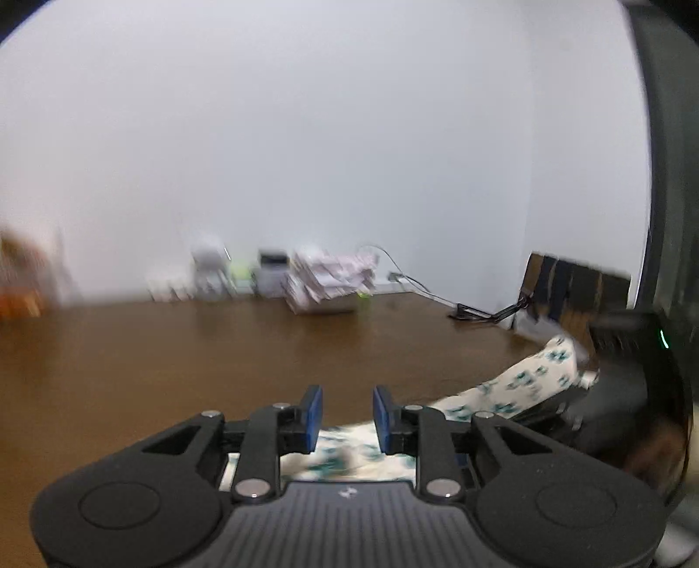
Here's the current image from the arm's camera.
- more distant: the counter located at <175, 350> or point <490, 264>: point <490, 264>
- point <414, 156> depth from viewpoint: 95 cm
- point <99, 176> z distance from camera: 54 cm
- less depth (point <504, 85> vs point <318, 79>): point <318, 79>
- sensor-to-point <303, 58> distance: 67 cm
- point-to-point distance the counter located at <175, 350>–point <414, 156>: 91 cm
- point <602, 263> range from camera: 105 cm
